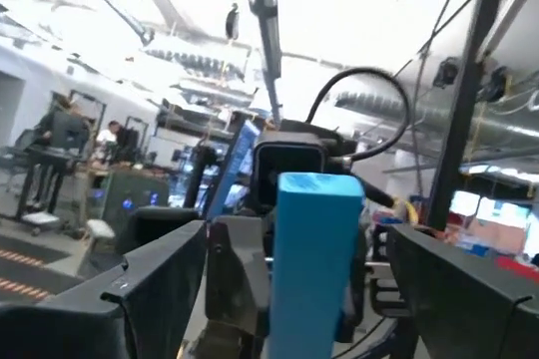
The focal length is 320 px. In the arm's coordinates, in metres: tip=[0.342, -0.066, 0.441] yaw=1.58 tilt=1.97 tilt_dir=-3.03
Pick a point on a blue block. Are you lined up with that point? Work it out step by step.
Blue block: at (320, 198)
Where the gripper would land if lowered vertically: (289, 296)
Error right in the picture ~ 0.001 m
Error up in the picture ~ -0.019 m, ignoring height (the point only appears above the landing spot because of the viewpoint)
Picture right, in the arm's axes = (cos(yaw), sin(yaw)) = (cos(1.58), sin(1.58)) = (-0.009, 1.000)
Picture up, in the arm's axes = (-sin(yaw), cos(yaw)) = (-1.000, -0.009)
Move = error right * picture right + error up * picture up = 0.001 * (-0.009, 1.000) + (-0.019) * (-1.000, -0.009) = (0.019, 0.001) m
Target = tip + move = (0.342, -0.066) + (0.019, 0.001) = (0.361, -0.065) m
Distance to move = sqrt(0.019**2 + 0.001**2) = 0.019 m
Lined up (within 0.02 m)? 0.019 < 0.02, so yes
